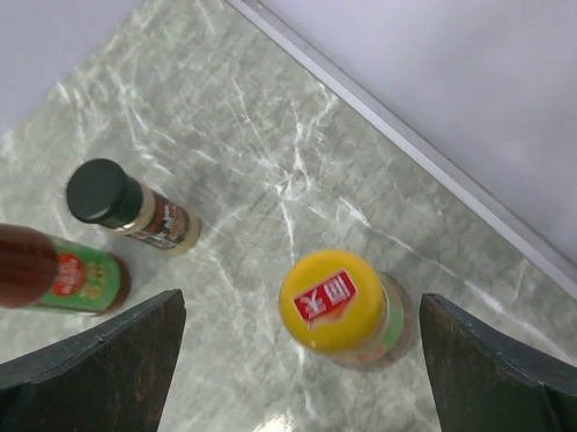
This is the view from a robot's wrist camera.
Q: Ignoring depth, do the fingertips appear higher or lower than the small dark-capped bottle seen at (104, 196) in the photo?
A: Lower
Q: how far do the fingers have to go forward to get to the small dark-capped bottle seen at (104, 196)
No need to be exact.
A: 0.11 m
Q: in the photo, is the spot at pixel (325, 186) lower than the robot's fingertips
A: No
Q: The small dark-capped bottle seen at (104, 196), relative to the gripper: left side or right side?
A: Left
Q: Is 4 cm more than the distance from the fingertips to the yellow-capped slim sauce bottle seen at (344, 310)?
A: Yes
